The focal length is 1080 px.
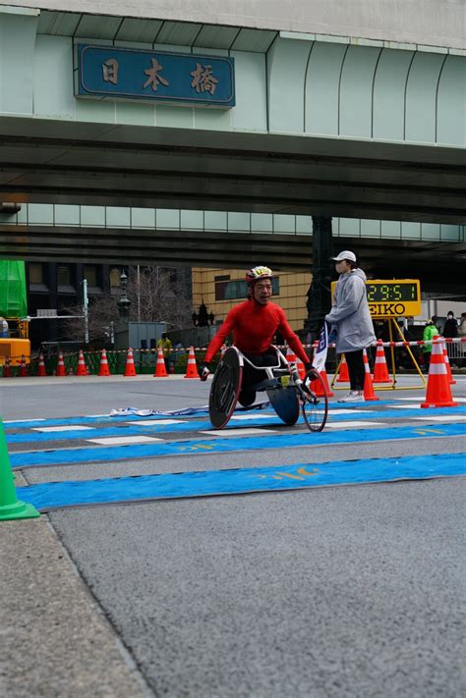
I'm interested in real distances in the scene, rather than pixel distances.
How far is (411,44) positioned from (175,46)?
557 centimetres

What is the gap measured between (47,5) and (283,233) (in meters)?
19.3

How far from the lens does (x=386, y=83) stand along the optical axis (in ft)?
85.7

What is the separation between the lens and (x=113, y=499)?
599 centimetres

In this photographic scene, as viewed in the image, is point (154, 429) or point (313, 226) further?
point (313, 226)

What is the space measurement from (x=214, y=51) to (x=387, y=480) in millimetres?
19608

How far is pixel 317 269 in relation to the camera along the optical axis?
121 ft

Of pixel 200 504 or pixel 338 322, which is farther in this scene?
pixel 338 322

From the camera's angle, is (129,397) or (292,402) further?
(129,397)

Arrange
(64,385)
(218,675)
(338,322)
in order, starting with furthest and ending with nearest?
(64,385)
(338,322)
(218,675)

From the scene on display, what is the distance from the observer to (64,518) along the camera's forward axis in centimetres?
536

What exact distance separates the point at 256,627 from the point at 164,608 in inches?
15.5

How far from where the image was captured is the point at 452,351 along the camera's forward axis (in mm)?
34656

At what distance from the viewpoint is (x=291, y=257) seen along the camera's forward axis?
49.6 m

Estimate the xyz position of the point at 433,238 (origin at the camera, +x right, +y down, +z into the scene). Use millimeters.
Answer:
(8055, -4473, 43312)

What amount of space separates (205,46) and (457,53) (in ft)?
20.1

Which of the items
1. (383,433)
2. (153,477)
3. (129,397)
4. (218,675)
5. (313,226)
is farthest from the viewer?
(313,226)

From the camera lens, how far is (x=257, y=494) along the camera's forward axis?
607 centimetres

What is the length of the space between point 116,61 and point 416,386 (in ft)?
32.8

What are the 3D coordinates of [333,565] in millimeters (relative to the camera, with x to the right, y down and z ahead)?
(389, 838, 4148)

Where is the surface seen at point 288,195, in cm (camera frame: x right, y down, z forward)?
(173, -479, 3359)

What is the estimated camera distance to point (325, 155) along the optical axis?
91.2 ft

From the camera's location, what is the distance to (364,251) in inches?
1863
